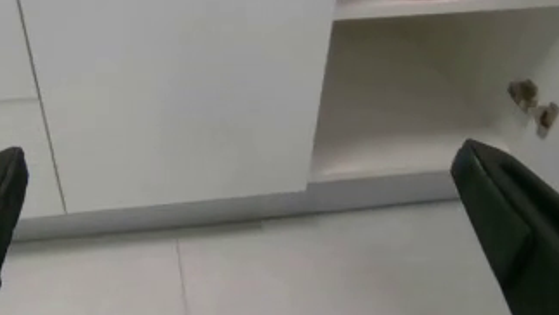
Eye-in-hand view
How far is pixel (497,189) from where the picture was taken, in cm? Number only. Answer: 11.9
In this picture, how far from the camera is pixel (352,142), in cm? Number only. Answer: 101.1
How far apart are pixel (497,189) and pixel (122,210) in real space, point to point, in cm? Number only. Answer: 84.5
